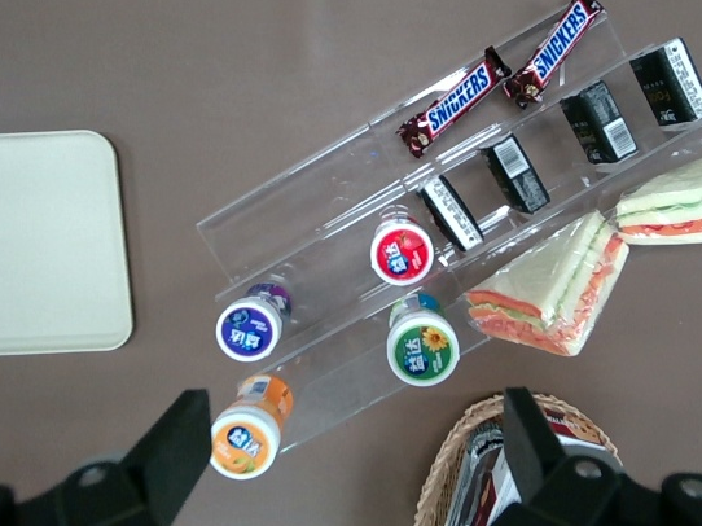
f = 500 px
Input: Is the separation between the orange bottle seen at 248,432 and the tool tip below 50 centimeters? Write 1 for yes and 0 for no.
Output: 1
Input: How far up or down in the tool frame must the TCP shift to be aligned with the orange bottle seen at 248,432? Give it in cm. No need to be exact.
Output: Move 14 centimeters down.
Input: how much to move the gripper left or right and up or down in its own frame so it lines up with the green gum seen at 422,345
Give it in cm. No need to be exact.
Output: You'd move 3 centimeters to the right and 7 centimeters down.
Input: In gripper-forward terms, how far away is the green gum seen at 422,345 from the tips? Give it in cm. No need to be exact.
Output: Approx. 22 centimeters.
